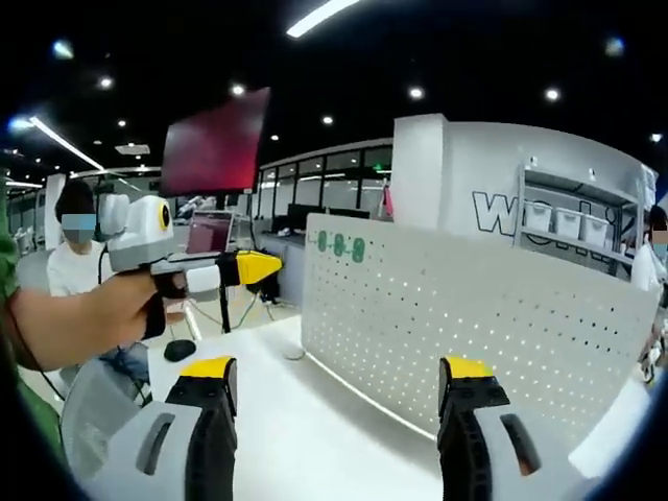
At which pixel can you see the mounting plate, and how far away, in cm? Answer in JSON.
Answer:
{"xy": [480, 324], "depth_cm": 24.6}

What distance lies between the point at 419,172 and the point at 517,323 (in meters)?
2.590

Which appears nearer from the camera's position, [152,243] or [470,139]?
[152,243]

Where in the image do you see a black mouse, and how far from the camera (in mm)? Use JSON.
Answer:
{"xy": [180, 348], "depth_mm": 431}

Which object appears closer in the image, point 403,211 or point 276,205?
point 403,211

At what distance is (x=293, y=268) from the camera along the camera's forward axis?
8.232ft

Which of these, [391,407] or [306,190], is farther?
[306,190]

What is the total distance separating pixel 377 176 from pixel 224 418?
13.195ft

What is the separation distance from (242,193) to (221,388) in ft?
2.057

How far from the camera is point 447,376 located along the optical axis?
0.277ft

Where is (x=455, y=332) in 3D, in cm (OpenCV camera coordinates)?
(17.1, 10.7, 27.5)

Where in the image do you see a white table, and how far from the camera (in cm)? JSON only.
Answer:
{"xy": [313, 438], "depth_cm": 29.7}

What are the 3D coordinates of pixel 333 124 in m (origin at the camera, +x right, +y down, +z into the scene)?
(-0.079, -2.453, 3.517)

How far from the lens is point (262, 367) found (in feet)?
1.565

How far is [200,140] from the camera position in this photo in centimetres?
60.5

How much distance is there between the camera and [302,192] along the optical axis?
5.035 m

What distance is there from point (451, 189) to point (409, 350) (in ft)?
8.618

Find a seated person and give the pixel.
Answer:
[78, 261]

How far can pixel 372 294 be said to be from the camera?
1.260 feet

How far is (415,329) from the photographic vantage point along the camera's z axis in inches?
12.73

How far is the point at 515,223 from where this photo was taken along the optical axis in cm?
186.5
